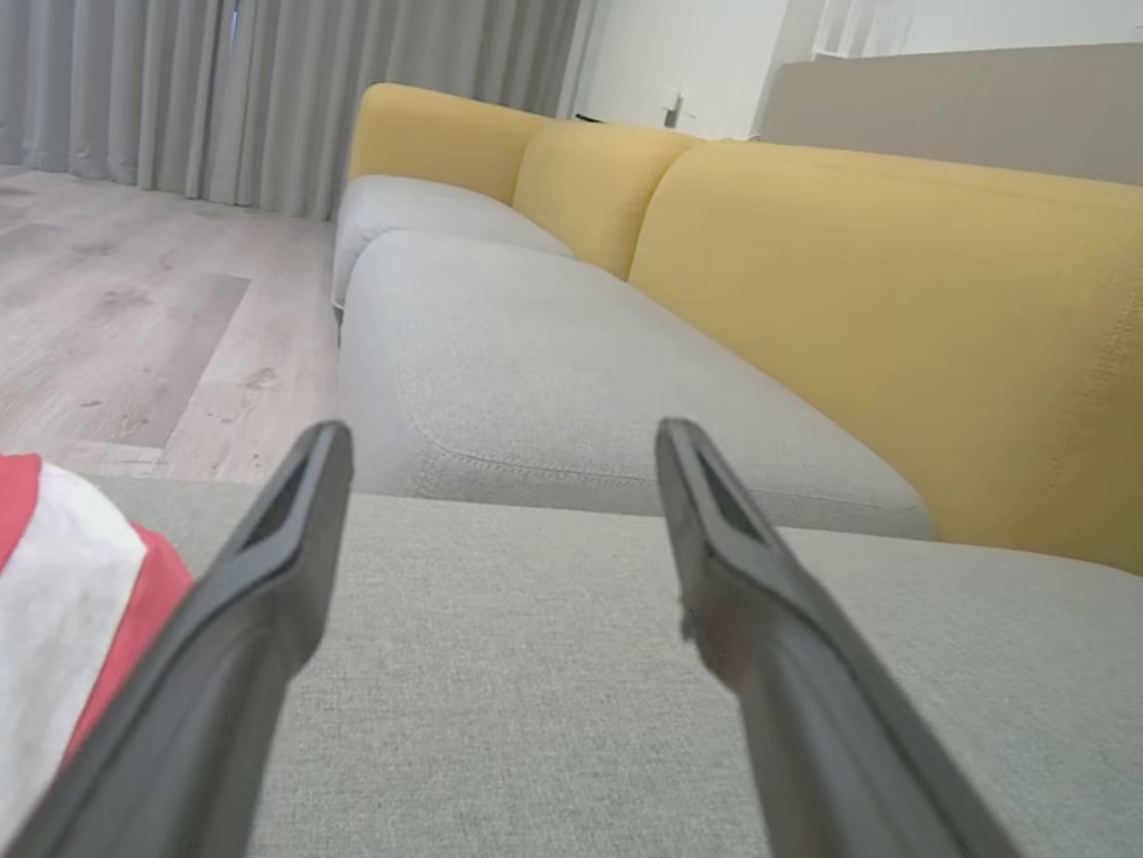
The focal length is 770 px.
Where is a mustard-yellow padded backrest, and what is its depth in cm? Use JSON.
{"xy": [1054, 332], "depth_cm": 72.4}
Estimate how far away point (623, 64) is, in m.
2.792
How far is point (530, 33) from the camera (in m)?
3.455
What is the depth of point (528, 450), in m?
0.655
